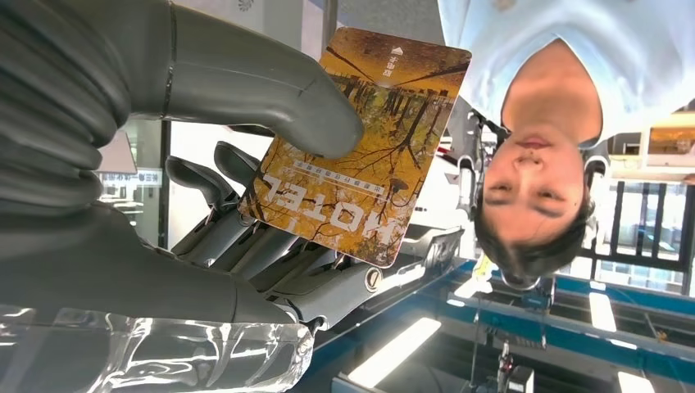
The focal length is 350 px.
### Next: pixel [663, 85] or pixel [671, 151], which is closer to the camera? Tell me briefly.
Comparing pixel [663, 85] with pixel [671, 151], the nearer to the camera is pixel [663, 85].

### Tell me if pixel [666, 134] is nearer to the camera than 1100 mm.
no

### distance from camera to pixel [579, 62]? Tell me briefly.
Pixel [579, 62] lies at roughly 511 mm from the camera.

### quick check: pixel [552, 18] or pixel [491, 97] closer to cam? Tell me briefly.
Depth-wise, of pixel [552, 18] and pixel [491, 97], the nearer is pixel [552, 18].

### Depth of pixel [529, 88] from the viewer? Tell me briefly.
Pixel [529, 88] is at a depth of 546 mm.

